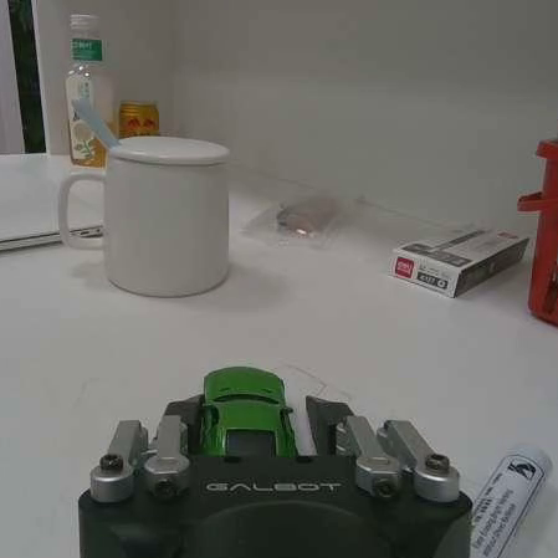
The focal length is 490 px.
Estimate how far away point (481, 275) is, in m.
0.39
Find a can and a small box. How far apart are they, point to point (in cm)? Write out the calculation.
Can: pixel (136, 119), depth: about 75.9 cm
Small box: pixel (460, 259), depth: about 37.8 cm
Difference in the image plane: about 41.4 cm
Depth difference = 75.9 - 37.8 = 38.1 cm
Straight-line distance = sqrt(difference in the image plane^2 + depth difference^2) = sqrt(41.4^2 + 38.1^2) = 56.3 cm
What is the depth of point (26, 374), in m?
0.24
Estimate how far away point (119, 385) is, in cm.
24.0
